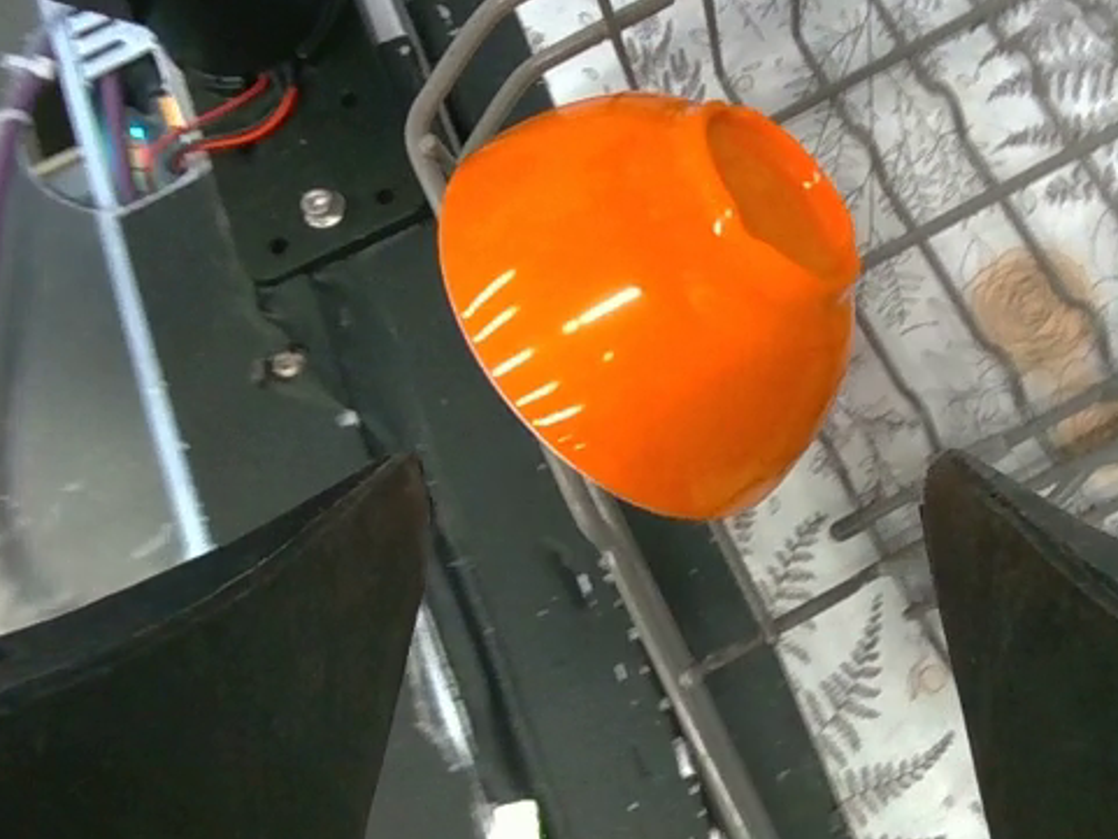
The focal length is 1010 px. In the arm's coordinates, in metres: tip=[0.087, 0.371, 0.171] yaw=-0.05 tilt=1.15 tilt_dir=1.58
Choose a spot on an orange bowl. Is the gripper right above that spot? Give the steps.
Orange bowl: pixel (649, 305)
Where the gripper would land: (749, 553)
Gap right in the image ≈ -0.012 m
Gap up in the image ≈ 0.043 m
Image right, in the arm's axes = (cos(yaw), sin(yaw)) = (cos(-0.05), sin(-0.05)) = (0.999, -0.050)
Image up, in the arm's axes = (-sin(yaw), cos(yaw)) = (0.050, 0.999)
Move = gap right × image right + gap up × image up = -0.012 × (0.999, -0.050) + 0.043 × (0.050, 0.999) = (-0.010, 0.044) m
Goal = tip + move = (0.087, 0.371) + (-0.010, 0.044) = (0.077, 0.415) m
Length of the move = √((-0.010)² + 0.044²) = 0.045 m
Lined up (within 0.02 m)? 0.045 ≥ 0.02, so no
